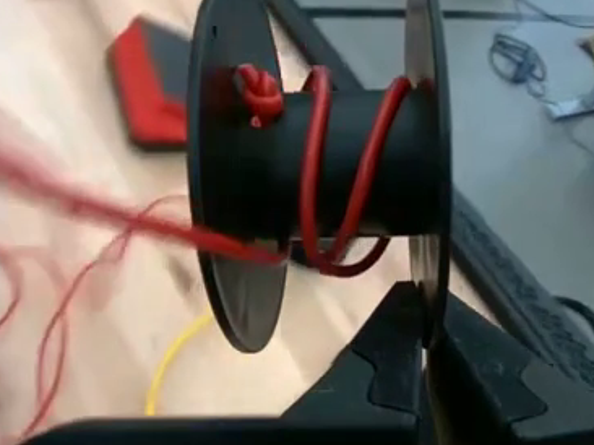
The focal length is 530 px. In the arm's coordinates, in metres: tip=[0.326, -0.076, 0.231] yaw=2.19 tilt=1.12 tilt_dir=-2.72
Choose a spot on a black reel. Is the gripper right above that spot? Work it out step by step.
Black reel: at (279, 172)
Spot straight below the gripper: below the picture
Error right in the picture ≈ -0.035 m
Error up in the picture ≈ 0.019 m
Picture right, in the arm's axes = (cos(yaw), sin(yaw)) = (cos(2.19), sin(2.19)) = (-0.580, 0.814)
Picture up, in the arm's axes = (-sin(yaw), cos(yaw)) = (-0.814, -0.580)
Move = error right × picture right + error up × picture up = -0.035 × (-0.580, 0.814) + 0.019 × (-0.814, -0.580) = (0.005, -0.040) m
New position = tip + move = (0.326, -0.076) + (0.005, -0.040) = (0.331, -0.116) m
Distance to move = √(0.005² + (-0.040)²) = 0.040 m
Lined up (within 0.02 m)? 0.040 ≥ 0.02, so no
